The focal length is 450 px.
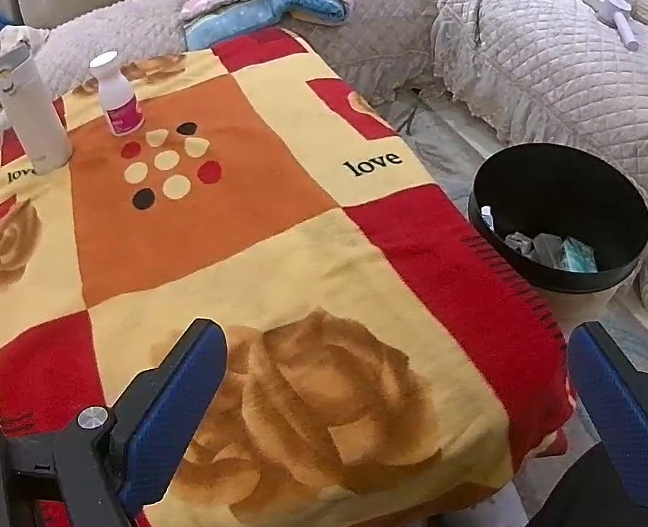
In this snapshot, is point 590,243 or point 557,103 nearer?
point 590,243

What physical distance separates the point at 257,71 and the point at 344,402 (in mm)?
491

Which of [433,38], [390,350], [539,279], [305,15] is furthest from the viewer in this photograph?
[433,38]

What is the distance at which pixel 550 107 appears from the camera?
0.886 meters

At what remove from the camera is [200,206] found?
43.3 centimetres

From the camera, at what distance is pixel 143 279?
0.386 meters

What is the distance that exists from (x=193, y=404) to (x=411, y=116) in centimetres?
135.4

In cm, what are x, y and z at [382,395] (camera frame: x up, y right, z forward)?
(-9.1, 3.8, 29.7)

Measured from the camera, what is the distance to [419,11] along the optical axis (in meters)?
1.164

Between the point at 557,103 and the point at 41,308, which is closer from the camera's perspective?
the point at 41,308

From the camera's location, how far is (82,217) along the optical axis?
0.448 metres

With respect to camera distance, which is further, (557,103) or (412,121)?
(412,121)

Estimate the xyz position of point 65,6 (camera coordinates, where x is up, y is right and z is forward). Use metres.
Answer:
(0.912, -1.042, 1.288)

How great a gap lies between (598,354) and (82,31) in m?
1.549

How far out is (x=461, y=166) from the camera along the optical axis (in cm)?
116.3

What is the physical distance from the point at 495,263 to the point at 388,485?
20.1 centimetres

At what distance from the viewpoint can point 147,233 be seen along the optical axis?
421 millimetres

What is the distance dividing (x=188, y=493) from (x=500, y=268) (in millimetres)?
299

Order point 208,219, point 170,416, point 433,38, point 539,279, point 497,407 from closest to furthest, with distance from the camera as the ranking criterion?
point 170,416
point 497,407
point 539,279
point 208,219
point 433,38

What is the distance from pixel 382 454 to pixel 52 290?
0.341 m

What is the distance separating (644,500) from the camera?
6.2 centimetres

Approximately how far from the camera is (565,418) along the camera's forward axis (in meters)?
0.333

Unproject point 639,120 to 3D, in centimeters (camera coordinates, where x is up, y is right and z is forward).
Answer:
(26.3, 59.8, 66.4)
